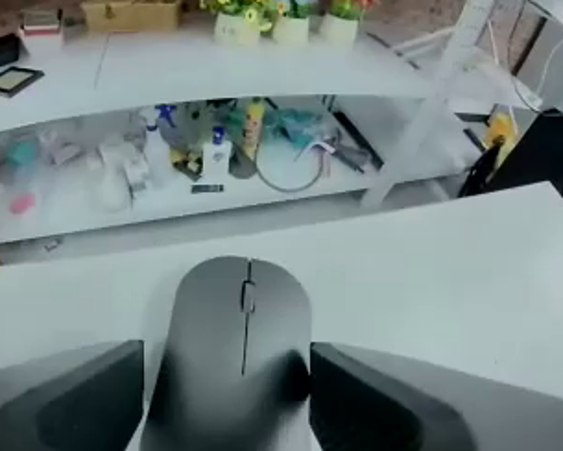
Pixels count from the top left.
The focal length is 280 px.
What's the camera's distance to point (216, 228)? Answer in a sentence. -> The camera is 1030 millimetres from point (216, 228).
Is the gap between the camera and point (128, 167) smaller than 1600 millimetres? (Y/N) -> Y
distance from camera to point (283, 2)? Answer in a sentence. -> Point (283, 2) sits about 622 millimetres away.
